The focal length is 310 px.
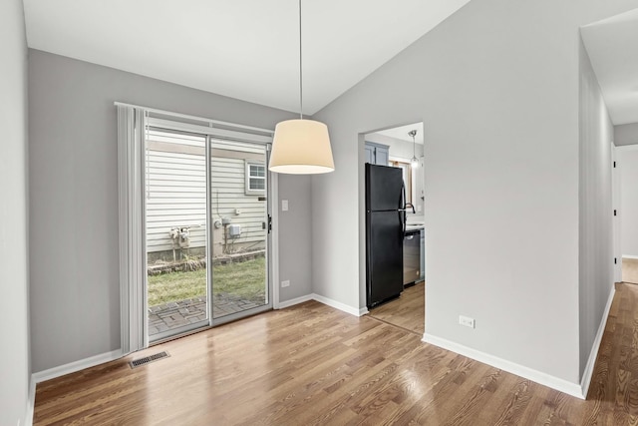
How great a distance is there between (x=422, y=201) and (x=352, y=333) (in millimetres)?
3865

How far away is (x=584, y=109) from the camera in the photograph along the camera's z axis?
2.32 m

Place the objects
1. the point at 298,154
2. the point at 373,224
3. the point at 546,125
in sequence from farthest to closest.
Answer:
the point at 373,224
the point at 546,125
the point at 298,154

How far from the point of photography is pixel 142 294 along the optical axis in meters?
2.82

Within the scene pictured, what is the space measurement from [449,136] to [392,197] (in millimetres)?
1411

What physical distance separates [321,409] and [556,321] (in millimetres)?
1789

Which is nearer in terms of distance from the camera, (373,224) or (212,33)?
(212,33)

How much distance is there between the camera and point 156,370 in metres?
2.54

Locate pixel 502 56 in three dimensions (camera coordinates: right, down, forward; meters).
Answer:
(1.45, -1.23, 2.46)

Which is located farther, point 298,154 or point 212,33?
point 212,33

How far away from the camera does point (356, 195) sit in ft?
12.0

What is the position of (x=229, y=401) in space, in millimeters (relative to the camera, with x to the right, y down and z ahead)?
(-614, 1296, 2152)

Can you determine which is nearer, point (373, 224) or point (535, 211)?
point (535, 211)

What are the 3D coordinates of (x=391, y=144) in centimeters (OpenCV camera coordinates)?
(127, -121, 549)

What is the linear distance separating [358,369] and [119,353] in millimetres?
2088

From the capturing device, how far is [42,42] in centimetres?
230

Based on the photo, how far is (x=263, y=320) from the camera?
357 cm

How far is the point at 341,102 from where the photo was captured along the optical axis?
12.5ft

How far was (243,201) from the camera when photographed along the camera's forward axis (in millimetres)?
3664

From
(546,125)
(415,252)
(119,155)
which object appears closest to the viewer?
(546,125)

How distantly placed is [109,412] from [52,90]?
2.38 metres

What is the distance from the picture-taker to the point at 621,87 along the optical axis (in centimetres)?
314

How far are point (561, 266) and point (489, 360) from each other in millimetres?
959
